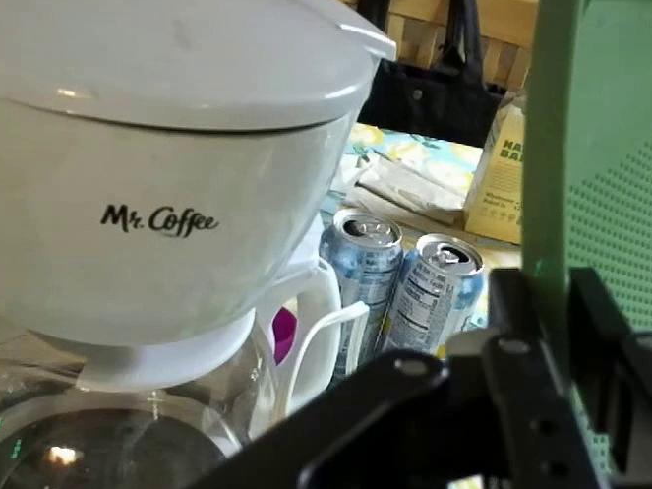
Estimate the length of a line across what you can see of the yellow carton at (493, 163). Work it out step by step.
Physical span ≈ 13.9 cm
Edge pixels: (491, 237), (495, 117)
Span in pixels = sqrt((495 - 491)^2 + (237 - 117)^2) = 120 px
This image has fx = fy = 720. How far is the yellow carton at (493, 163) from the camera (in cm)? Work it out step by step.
Distance from the camera = focal length * physical span / span in pixels = 720 * 13.9 / 120 = 83.4 cm
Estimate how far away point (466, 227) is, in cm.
86.0
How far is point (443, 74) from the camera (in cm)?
120.7
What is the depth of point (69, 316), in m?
0.23
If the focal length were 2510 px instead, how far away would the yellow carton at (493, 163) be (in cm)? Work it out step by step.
Distance from the camera = focal length * physical span / span in pixels = 2510 * 13.9 / 120 = 290.7 cm
